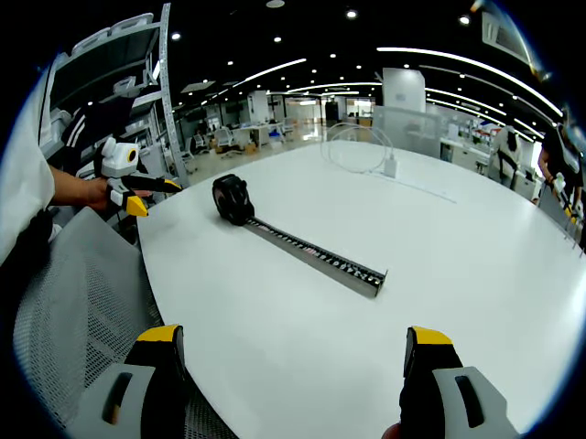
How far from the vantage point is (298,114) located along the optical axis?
496.3 centimetres

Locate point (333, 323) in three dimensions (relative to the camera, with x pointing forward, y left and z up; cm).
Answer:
(17.3, -3.7, -8.8)

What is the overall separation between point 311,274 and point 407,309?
0.395ft

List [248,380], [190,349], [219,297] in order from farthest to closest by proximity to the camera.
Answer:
[219,297] > [190,349] > [248,380]

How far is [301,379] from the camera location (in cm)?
13.0

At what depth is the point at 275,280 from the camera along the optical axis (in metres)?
0.23

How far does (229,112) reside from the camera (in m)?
4.74

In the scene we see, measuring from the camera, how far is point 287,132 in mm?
4671

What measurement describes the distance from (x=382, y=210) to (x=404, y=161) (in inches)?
17.36

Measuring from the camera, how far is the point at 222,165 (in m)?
3.56

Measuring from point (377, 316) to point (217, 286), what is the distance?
0.622 feet

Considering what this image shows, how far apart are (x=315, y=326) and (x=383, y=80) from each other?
610.8cm

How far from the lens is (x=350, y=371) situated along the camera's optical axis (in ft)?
0.43

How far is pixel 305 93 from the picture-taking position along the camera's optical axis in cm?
475.2

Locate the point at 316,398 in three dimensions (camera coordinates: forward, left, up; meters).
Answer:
(0.114, -0.017, -0.133)

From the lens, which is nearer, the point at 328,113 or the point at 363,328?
the point at 363,328

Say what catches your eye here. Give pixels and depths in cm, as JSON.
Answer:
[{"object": "case", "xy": [233, 198], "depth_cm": 31.8}]
